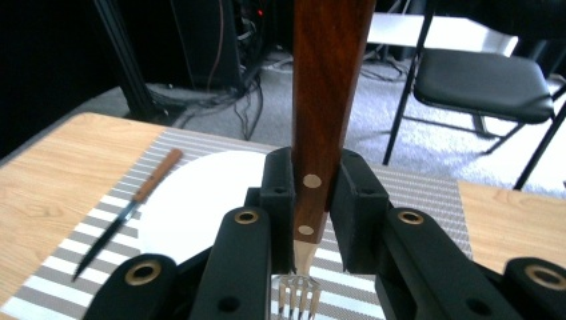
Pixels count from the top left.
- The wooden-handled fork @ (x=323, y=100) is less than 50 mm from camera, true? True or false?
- false
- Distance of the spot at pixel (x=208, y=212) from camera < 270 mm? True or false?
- false
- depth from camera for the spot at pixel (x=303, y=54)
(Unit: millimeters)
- The spot at pixel (x=303, y=54) sits about 68 mm away.
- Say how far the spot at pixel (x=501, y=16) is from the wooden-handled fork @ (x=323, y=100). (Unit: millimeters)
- They're about 886 mm apart.
